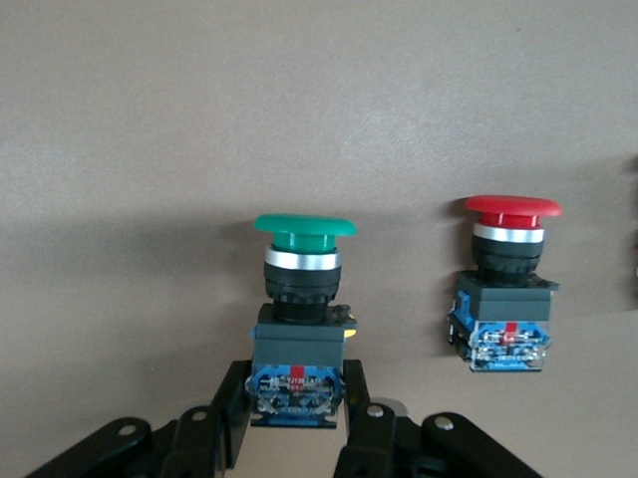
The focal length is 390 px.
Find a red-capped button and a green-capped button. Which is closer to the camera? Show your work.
Red-capped button: at (501, 211), depth ≈ 15.8 cm
Green-capped button: at (300, 234), depth ≈ 13.2 cm
Compare the depths: 13.2 < 15.8
Closer to the camera: green-capped button
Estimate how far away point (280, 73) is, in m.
0.172
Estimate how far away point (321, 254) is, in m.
0.134
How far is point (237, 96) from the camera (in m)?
0.172
